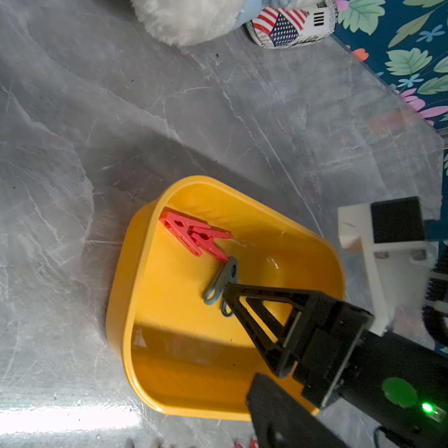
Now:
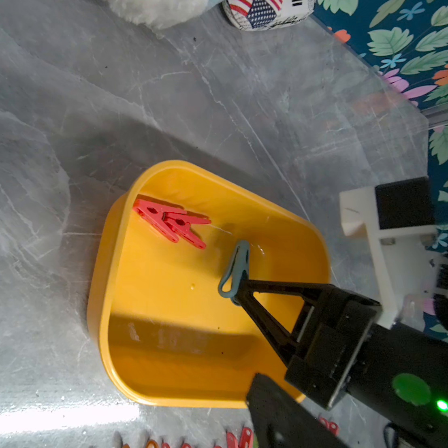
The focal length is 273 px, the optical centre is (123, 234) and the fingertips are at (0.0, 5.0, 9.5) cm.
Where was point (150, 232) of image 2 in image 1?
[174, 244]
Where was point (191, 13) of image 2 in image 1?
[218, 33]
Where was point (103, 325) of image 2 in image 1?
[127, 332]
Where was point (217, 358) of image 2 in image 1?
[228, 370]
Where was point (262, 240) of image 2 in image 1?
[277, 254]
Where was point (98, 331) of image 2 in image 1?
[121, 338]
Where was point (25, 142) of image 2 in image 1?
[53, 152]
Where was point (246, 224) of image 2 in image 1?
[262, 239]
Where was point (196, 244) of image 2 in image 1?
[219, 258]
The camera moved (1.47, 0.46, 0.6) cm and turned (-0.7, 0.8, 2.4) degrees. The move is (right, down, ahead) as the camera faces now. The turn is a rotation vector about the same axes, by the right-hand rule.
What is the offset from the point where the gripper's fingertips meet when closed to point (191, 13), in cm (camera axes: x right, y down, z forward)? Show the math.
Match in image 1: (218, 33)
Lens distortion: small
Corrected for the turn = (218, 33) rotated by (0.7, -0.8, -2.4) degrees = (206, 25)
Parallax in x = 206 − 191 = 15 px
Pixels from centre = 206 − 123 = 83 px
Depth = (focal length × move right − pixels from centre × move ahead) ÷ parallax = (273 × 1.47 − 83 × 0.6) ÷ 15 = (401.31 − 49.8) ÷ 15 = 351.51 ÷ 15 = 23.4 cm
Right of the camera ≈ 5.9 cm
Down from the camera ≈ -17.8 cm
Offset = (right, down, depth) − fingertips = (5.9, -17.8, 23.4) − (0.0, 5.0, 9.5) = (5.9, -22.8, 13.9) cm
Is that point where the fingertips would close? no
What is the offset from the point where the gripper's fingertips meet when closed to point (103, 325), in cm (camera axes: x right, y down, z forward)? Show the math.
Match in image 1: (127, 332)
Lens distortion: small
Corrected for the turn = (127, 332) rotated by (0.7, -0.8, -2.4) degrees = (127, 328)
Parallax in x = 127 − 103 = 24 px
Pixels from centre = 127 − 123 = 4 px
Depth = (focal length × move right − pixels from centre × move ahead) ÷ parallax = (273 × 1.47 − 4 × 0.6) ÷ 24 = (401.31 − 2.4) ÷ 24 = 398.91 ÷ 24 = 16.6 cm
Right of the camera ≈ -1.2 cm
Down from the camera ≈ 5.2 cm
Offset = (right, down, depth) − fingertips = (-1.2, 5.2, 16.6) − (0.0, 5.0, 9.5) = (-1.2, 0.2, 7.1) cm
Is that point where the fingertips would close? no
